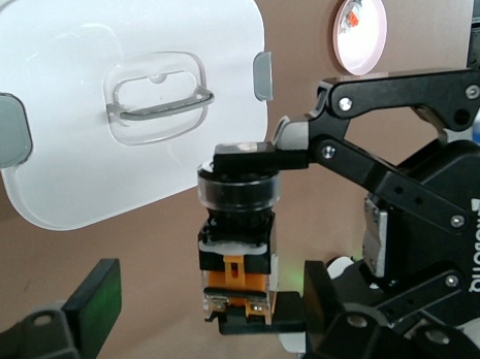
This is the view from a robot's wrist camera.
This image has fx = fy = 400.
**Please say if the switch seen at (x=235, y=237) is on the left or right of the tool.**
right

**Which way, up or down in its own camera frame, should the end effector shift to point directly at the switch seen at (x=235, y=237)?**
up

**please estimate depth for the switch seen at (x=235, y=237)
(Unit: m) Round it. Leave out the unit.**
0.16

